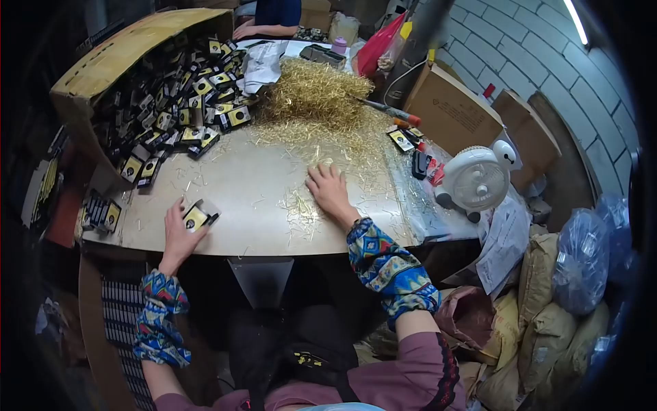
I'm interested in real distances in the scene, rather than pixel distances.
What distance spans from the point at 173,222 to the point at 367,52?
78.5 cm

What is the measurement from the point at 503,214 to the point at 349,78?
80.8 centimetres

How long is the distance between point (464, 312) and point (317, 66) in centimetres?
121.1

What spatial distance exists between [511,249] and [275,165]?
39.56 inches

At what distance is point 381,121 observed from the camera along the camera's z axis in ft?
2.382

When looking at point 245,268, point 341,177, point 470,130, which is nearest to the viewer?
point 245,268

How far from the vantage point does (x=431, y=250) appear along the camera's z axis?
0.925 metres

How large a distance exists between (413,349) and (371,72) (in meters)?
0.820

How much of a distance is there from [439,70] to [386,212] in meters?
0.557

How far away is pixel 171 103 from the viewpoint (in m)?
0.454

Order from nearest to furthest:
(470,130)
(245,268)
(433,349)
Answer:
(433,349), (245,268), (470,130)

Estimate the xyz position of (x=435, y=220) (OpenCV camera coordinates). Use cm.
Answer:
(32.8, 5.7, 56.0)

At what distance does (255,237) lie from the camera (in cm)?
44.0

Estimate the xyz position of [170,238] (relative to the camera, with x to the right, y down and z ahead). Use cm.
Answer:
(-29.9, 7.1, 32.6)

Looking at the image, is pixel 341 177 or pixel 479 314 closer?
pixel 341 177

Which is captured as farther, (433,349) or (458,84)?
(458,84)

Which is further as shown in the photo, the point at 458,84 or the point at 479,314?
the point at 479,314

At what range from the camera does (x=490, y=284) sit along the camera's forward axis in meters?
0.604

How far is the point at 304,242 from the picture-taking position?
0.461 metres

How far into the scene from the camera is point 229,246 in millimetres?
414

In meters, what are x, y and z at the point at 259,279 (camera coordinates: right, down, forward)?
(-0.146, 0.176, 0.438)

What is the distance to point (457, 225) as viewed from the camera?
0.556 m

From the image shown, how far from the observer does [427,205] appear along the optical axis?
593mm
